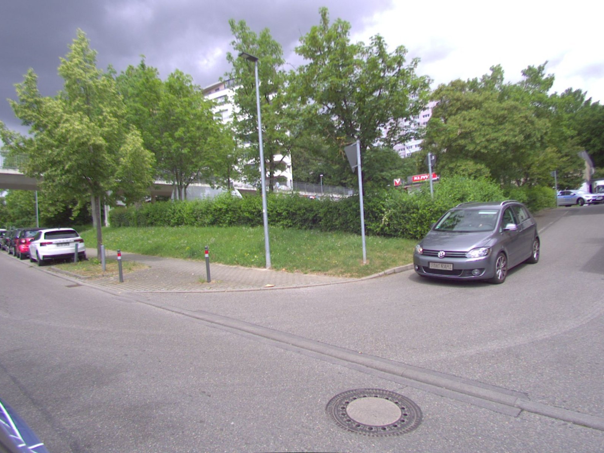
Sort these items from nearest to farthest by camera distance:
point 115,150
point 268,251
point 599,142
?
1. point 268,251
2. point 115,150
3. point 599,142

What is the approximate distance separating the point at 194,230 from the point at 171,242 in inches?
66.1

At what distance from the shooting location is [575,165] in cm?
4315

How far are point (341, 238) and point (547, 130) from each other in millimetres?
10342

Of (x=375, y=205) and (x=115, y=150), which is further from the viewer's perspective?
(x=115, y=150)

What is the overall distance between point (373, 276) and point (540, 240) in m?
4.44

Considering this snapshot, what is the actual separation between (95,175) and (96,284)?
457 cm

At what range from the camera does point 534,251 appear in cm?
895

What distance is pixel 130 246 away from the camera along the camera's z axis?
65.1 ft

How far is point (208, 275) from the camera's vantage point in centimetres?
1051

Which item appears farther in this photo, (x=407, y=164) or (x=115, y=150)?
(x=115, y=150)

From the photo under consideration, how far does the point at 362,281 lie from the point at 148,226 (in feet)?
64.5

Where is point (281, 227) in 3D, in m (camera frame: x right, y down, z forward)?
(-0.86, 0.06, 15.67)

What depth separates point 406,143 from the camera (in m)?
13.4

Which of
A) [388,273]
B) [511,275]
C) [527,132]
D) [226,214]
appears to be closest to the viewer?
[511,275]

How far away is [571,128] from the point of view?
64.1 ft

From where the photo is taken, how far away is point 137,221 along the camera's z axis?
25.1m

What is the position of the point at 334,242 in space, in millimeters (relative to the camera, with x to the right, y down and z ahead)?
(1035, 514, 12042)

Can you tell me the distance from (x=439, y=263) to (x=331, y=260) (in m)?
3.35

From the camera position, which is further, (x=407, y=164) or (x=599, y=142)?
(x=599, y=142)

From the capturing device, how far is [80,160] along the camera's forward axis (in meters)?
12.6

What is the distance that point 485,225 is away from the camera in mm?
8429

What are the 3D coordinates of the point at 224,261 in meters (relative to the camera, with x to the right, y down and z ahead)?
(-2.60, 1.15, 12.64)
